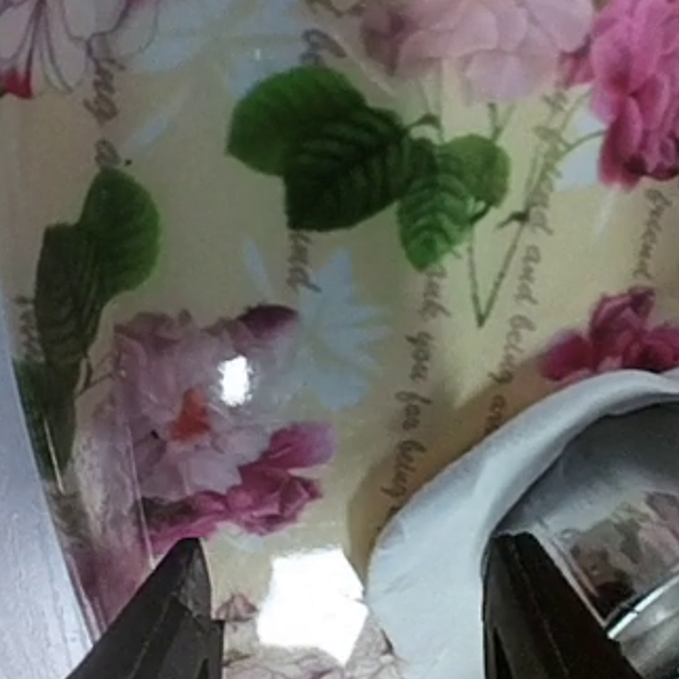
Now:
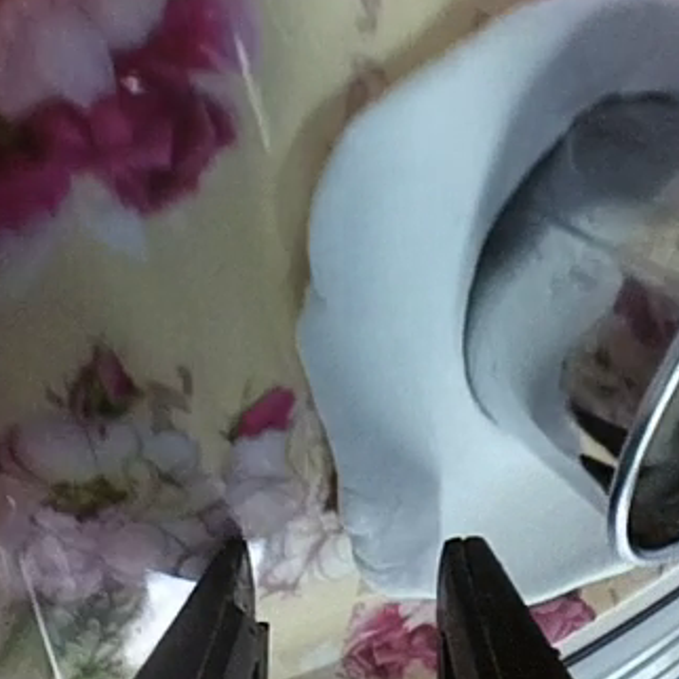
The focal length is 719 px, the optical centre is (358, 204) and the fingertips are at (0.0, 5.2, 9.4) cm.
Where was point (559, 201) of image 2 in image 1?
[547, 504]
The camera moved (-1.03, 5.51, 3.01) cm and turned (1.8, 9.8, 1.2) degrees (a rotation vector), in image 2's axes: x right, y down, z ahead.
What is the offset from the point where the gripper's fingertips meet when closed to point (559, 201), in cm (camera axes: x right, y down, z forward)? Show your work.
In image 1: (547, 504)
Lens distortion: too large to triangulate
Depth ≈ 8.4 cm
Right of the camera = (x - centre x) × depth / focal length = (559 - 358) × 8.4 / 719 = 2.3 cm
Down from the camera = (y - centre y) × depth / focal length = (201 - 204) × 8.4 / 719 = 0.0 cm
From the fingertips = (right, down, depth) - fingertips = (2.3, 0.0, 8.4) - (0.0, 5.2, 9.4) = (2.3, -5.2, -1.0) cm
Between the fingers? no
